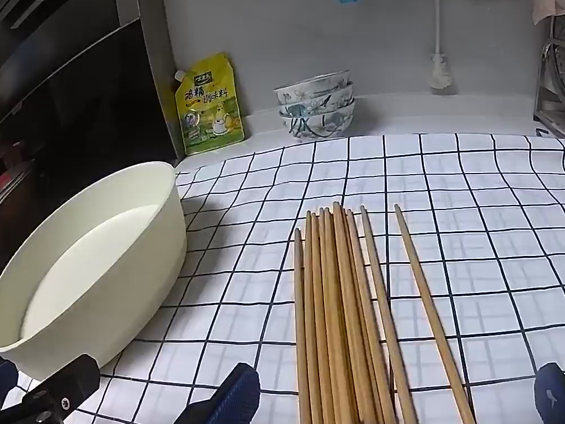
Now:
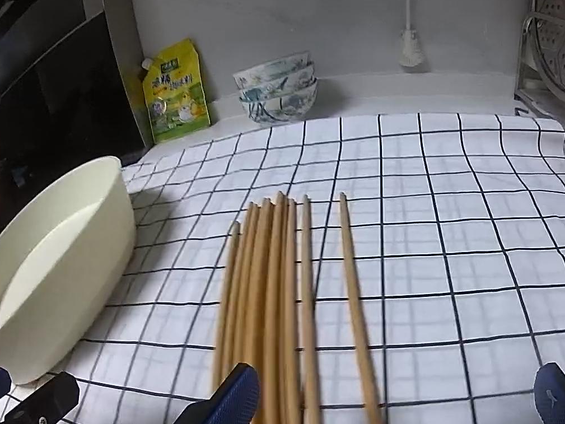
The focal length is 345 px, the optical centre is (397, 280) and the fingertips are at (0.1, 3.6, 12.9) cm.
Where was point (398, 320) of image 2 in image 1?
[467, 314]
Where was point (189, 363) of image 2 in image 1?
[267, 358]
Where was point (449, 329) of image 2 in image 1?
[512, 320]
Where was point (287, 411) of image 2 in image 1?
[379, 395]
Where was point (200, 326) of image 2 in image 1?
[275, 324]
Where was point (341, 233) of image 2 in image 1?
[402, 240]
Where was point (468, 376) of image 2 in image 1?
[532, 358]
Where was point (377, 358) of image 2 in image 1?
[454, 346]
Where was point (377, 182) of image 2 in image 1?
[426, 195]
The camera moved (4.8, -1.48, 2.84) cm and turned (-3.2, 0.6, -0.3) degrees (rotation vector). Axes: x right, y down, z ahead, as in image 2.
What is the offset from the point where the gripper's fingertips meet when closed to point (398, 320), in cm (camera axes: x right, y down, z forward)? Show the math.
In image 1: (467, 314)
Lens distortion: small
Without the rotation = (467, 314) rotated by (3.2, -0.6, 0.3) degrees = (463, 295)
Parallax in x = 463 - 398 = 65 px
Pixels from centre = 463 - 397 = 66 px
Depth = (focal length * move right - pixels from centre * move ahead) / parallax = (345 * 4.8 - 66 * 2.84) / 65 = (1656 - 187.44) / 65 = 1468.56 / 65 = 22.6 cm
Right of the camera = (x - centre x) * depth / focal length = (398 - 397) * 22.6 / 345 = 0.1 cm
Down from the camera = (y - centre y) * depth / focal length = (320 - 280) * 22.6 / 345 = 2.6 cm
From the fingertips = (right, down, depth) - fingertips = (0.1, 2.6, 22.6) - (0.1, 3.6, 12.9) = (0.0, -1.0, 9.7) cm
Would the fingertips close on that exact spot? no
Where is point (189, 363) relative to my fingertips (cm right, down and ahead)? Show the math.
In image 1: (267, 358)
Lens distortion: too large to triangulate
Depth ~ 19.9 cm
Right of the camera ~ -14.1 cm
Down from the camera ~ 5.7 cm
From the fingertips = (right, down, depth) - fingertips = (-14.1, 5.7, 19.9) - (0.1, 3.6, 12.9) = (-14.2, 2.1, 7.0) cm
Would the fingertips close on that exact spot? no
